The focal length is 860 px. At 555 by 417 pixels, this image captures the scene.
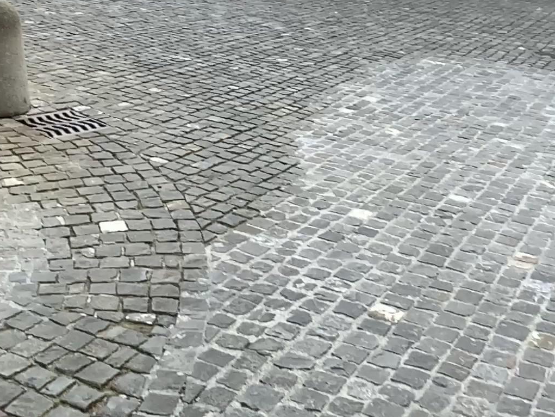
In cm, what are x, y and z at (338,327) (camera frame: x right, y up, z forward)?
(21, -41, 302)

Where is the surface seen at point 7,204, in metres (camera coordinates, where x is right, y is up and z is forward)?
(-1.21, 0.02, 3.89)

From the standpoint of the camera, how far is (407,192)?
4.43 m

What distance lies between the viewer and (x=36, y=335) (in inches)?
111

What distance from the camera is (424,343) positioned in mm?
2967

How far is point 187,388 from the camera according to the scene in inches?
102

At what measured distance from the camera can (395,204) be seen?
425cm

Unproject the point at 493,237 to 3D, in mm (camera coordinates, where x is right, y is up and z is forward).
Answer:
(992, -131, 3981)

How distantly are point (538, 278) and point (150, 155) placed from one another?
215 cm

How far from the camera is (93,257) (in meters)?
3.41

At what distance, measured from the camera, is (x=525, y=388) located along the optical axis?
2748 mm

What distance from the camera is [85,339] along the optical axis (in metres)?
2.82

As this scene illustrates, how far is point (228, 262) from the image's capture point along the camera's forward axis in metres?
3.47
